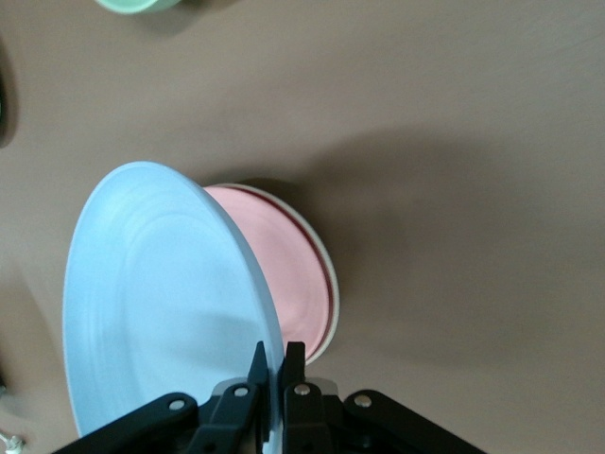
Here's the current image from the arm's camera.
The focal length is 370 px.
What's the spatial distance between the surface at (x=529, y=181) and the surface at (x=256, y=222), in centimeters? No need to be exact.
About 21 cm, straight-line.

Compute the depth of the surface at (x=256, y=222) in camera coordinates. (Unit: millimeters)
Around 311 mm.

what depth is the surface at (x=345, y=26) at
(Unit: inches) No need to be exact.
Somewhere near 11 in.

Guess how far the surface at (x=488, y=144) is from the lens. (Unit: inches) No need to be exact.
Looks like 10 in.

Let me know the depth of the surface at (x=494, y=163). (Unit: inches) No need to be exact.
Depth: 10 in.

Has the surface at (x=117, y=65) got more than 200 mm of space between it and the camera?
Yes

